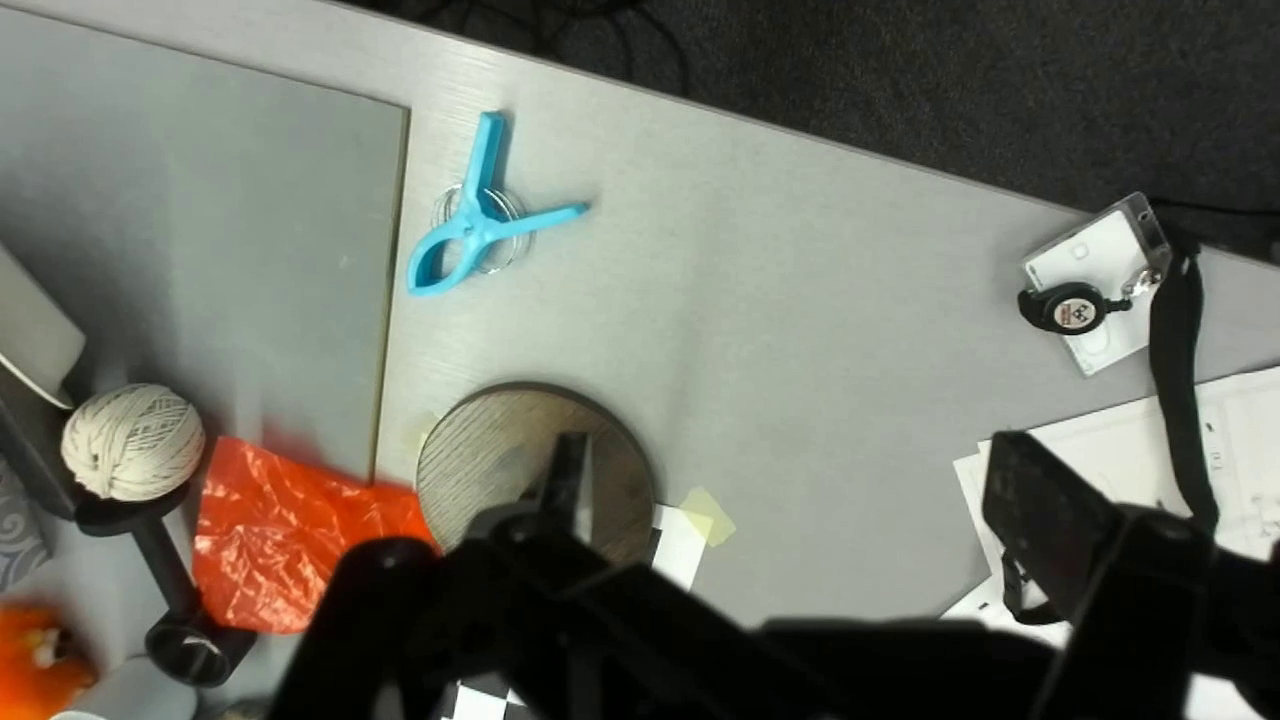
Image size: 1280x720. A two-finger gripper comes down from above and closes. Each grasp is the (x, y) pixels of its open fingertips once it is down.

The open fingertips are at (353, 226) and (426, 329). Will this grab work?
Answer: No

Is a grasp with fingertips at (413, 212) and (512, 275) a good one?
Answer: Yes

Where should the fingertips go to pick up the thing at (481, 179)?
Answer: [[447, 197], [507, 258]]

